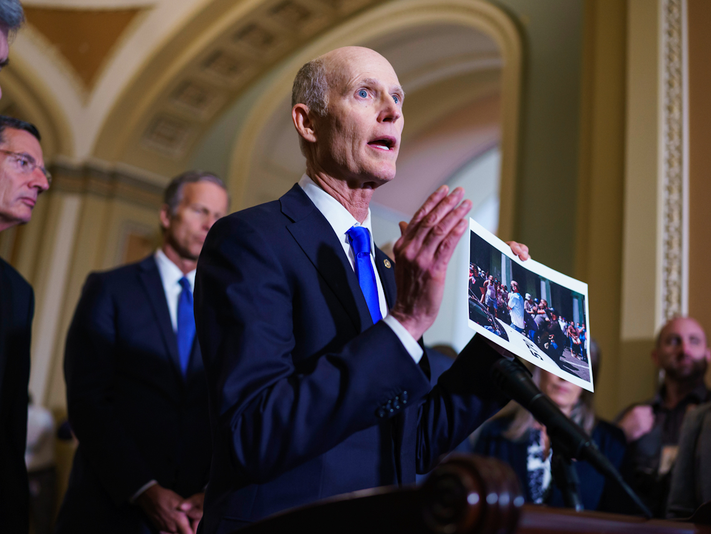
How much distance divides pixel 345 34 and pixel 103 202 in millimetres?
3970

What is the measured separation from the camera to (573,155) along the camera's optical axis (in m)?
6.02

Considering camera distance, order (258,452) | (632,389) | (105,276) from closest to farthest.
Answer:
(258,452), (105,276), (632,389)

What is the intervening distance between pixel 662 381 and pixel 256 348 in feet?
10.6

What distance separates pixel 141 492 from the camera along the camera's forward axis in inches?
86.9

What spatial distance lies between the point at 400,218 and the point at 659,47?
649 centimetres

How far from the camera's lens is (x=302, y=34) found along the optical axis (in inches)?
357

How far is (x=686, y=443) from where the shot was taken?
9.21ft

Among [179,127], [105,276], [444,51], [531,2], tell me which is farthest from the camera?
[179,127]

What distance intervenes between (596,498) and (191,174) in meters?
2.18

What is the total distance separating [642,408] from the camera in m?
3.75

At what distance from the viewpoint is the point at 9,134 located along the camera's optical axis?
2.31 meters

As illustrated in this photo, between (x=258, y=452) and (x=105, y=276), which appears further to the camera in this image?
(x=105, y=276)

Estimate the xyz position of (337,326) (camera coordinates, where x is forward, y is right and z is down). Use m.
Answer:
(1.40, -0.03, 0.11)

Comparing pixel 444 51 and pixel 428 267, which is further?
pixel 444 51

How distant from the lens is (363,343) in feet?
4.04

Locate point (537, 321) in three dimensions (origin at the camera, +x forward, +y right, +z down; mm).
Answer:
(1416, 344, 103)

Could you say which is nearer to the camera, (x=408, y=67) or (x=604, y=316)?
(x=604, y=316)

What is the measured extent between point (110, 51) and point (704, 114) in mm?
7875

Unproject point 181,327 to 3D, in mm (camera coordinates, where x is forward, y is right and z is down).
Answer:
(2651, -613, 213)

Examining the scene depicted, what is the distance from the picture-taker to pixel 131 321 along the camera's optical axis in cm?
250

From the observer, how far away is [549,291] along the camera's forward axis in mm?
1464

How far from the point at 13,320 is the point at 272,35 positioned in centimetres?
754
